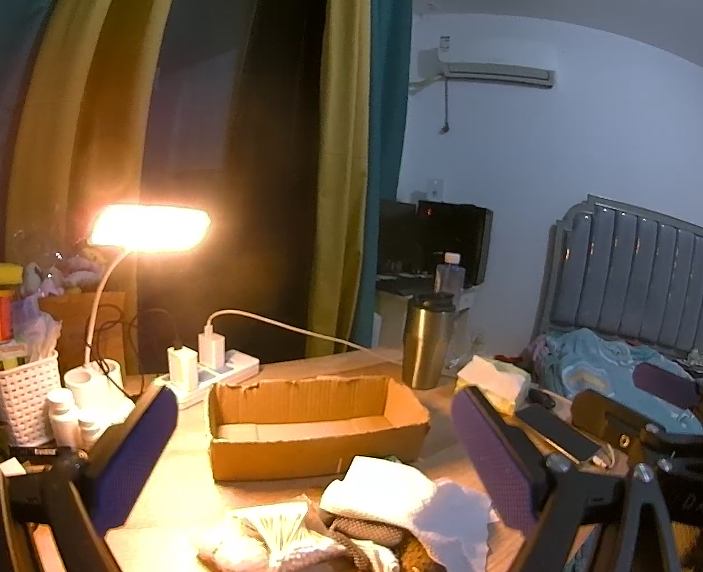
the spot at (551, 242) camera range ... 1.94 m
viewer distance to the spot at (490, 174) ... 2.07 m
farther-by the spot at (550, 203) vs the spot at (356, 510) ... 1.67 m
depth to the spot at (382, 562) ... 0.22 m
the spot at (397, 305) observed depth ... 1.42 m
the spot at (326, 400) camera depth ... 0.47 m
